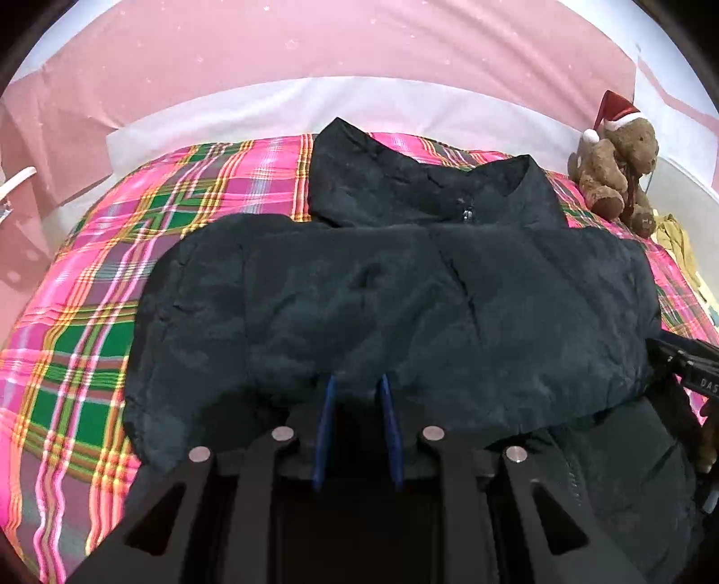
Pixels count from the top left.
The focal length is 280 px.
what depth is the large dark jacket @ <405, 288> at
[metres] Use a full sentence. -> Along the camera's viewing axis, the large dark jacket @ <405, 288> is 0.125 m out.
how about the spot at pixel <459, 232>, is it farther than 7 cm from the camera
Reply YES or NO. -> YES
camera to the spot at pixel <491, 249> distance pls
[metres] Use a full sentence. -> The spot at pixel <491, 249> lies at roughly 0.138 m from the camera.
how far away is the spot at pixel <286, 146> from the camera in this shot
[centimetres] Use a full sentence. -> The z-distance from the camera to the spot at pixel <286, 146> is 47.0 cm.
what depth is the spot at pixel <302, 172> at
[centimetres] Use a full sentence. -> Along the camera's viewing axis, the spot at pixel <302, 172> is 39.0 cm out.
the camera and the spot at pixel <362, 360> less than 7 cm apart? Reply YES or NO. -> NO
